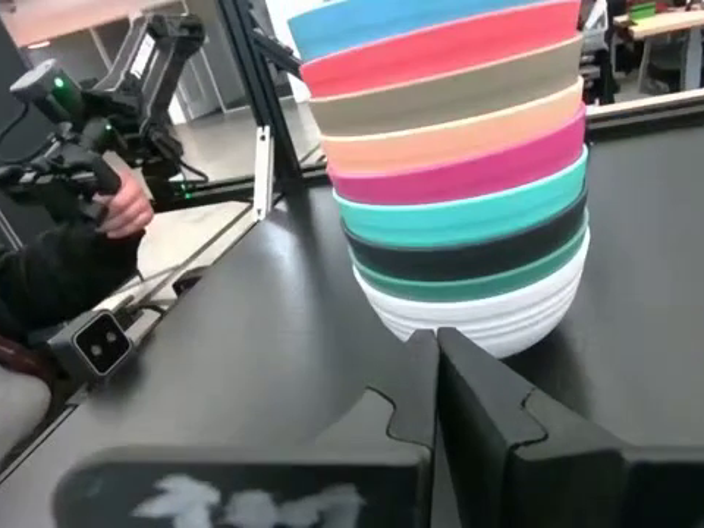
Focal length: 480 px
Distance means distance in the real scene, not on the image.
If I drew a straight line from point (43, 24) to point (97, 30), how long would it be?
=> Roughly 19.4 inches
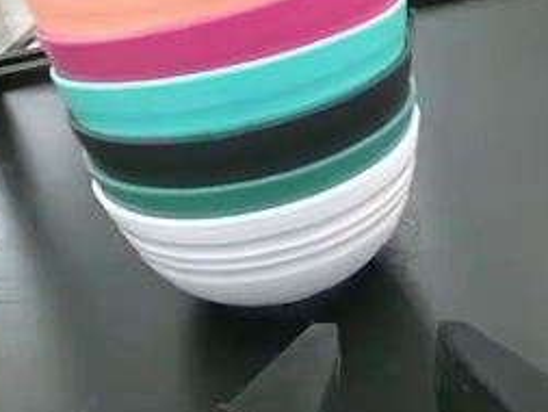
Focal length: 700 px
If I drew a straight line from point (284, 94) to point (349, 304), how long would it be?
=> Roughly 4.8 inches
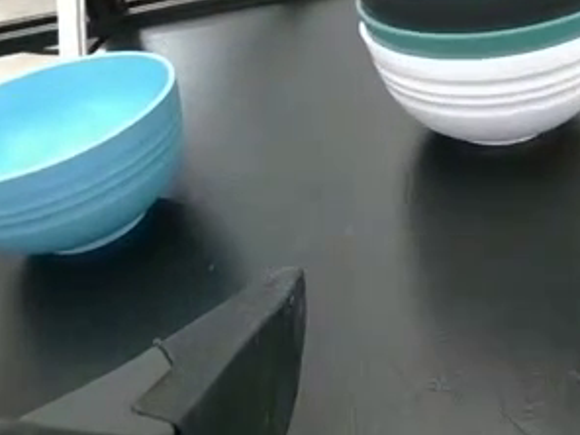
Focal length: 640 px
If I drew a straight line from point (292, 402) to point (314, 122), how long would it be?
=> Roughly 14.4 inches
